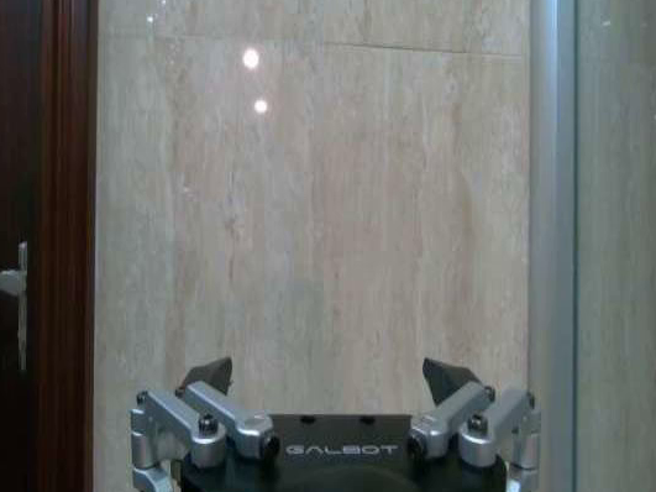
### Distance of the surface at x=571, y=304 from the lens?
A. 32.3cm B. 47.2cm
B. 47.2cm

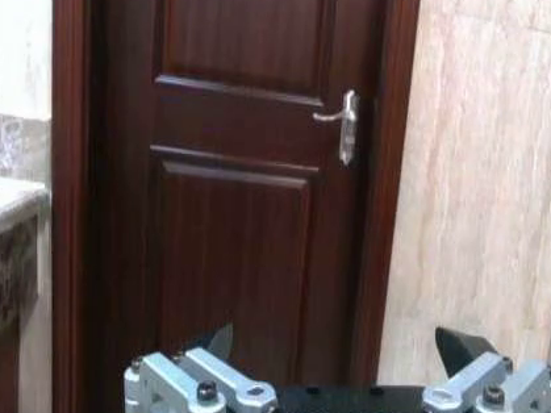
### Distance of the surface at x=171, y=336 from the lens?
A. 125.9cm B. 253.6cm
A. 125.9cm

